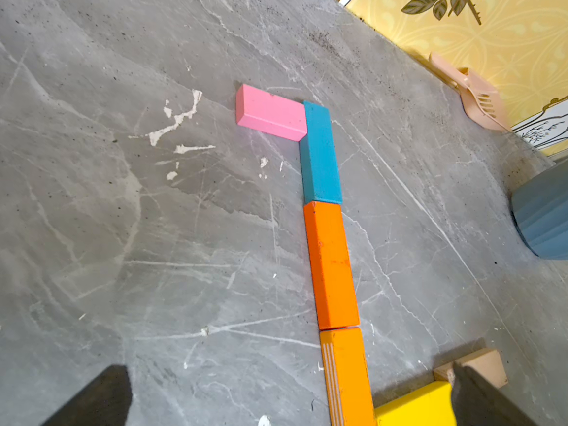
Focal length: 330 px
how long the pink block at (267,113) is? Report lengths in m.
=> 0.063
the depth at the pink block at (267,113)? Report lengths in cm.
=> 26.4
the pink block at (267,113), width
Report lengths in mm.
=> 31
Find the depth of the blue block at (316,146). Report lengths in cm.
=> 28.4
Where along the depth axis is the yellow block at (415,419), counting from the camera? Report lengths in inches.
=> 9.4
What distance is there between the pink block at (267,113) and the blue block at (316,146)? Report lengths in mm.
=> 51
